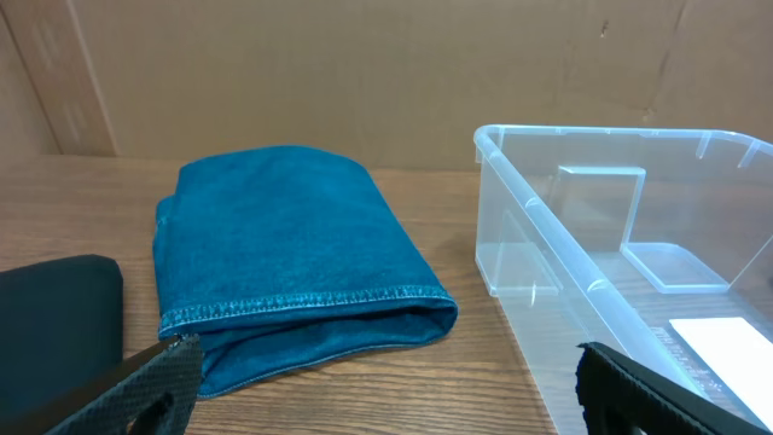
Looking down the gripper's axis, how far ahead of the tips is the cloth at (296,279)?
~165 mm
How much left-right adjustment before the fingers are lined up with the cloth at (296,279)?
66 mm to the left
